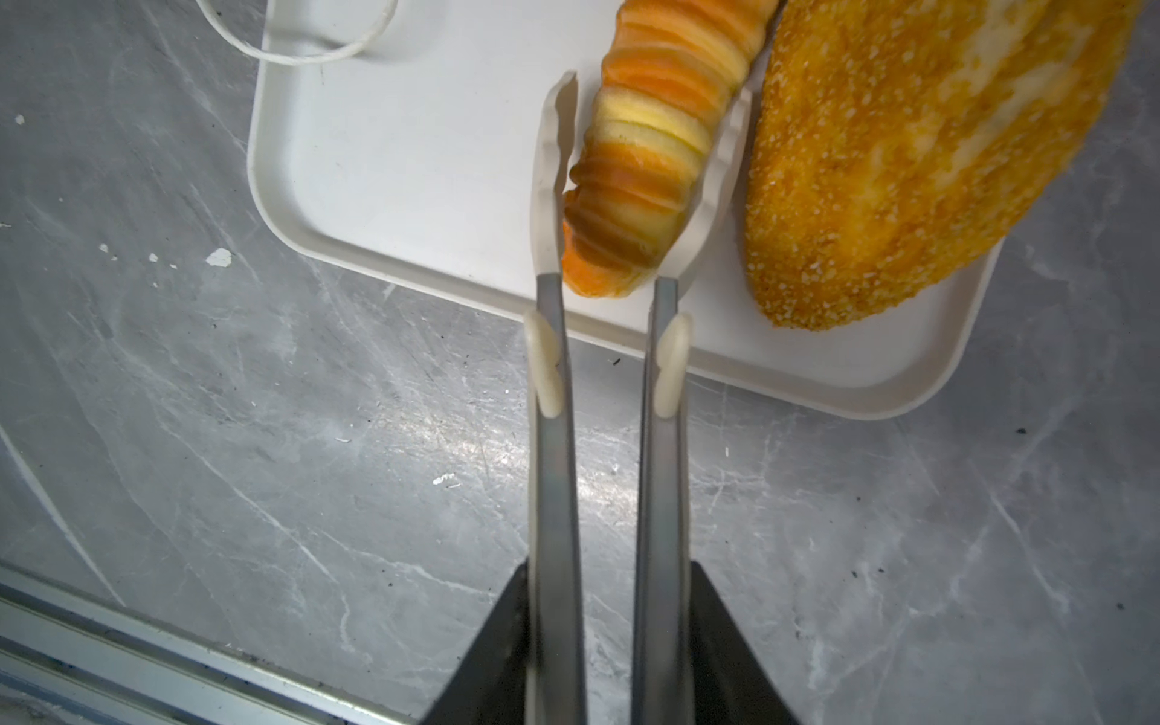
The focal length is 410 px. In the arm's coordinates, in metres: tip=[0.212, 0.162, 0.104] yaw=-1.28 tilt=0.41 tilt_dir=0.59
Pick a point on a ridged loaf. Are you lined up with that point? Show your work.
Ridged loaf: at (653, 144)
Spot straight below the gripper: (602, 582)
Error right in the picture ≈ 0.010 m
Error up in the picture ≈ 0.114 m
Picture right, in the arm's axes = (cos(yaw), sin(yaw)) = (cos(-1.28), sin(-1.28)) = (0.287, -0.958)
Picture up, in the arm's axes = (-sin(yaw), cos(yaw)) = (0.958, 0.287)
Move = error right × picture right + error up × picture up = 0.010 × (0.287, -0.958) + 0.114 × (0.958, 0.287) = (0.112, 0.023) m
Goal = tip + move = (0.212, 0.162) + (0.112, 0.023) = (0.324, 0.185) m
Distance to move = √(0.112² + 0.023²) = 0.114 m
Lined up (within 0.02 m)? 0.114 ≥ 0.02, so no
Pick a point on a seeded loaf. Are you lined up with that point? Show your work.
Seeded loaf: at (910, 144)
Spot straight below the gripper: (602, 582)
Error right in the picture ≈ 0.082 m
Error up in the picture ≈ 0.103 m
Picture right, in the arm's axes = (cos(yaw), sin(yaw)) = (cos(-1.28), sin(-1.28)) = (0.287, -0.958)
Picture up, in the arm's axes = (-sin(yaw), cos(yaw)) = (0.958, 0.287)
Move = error right × picture right + error up × picture up = 0.082 × (0.287, -0.958) + 0.103 × (0.958, 0.287) = (0.122, -0.049) m
Goal = tip + move = (0.212, 0.162) + (0.122, -0.049) = (0.334, 0.113) m
Distance to move = √(0.122² + (-0.049)²) = 0.131 m
Lined up (within 0.02 m)? 0.131 ≥ 0.02, so no
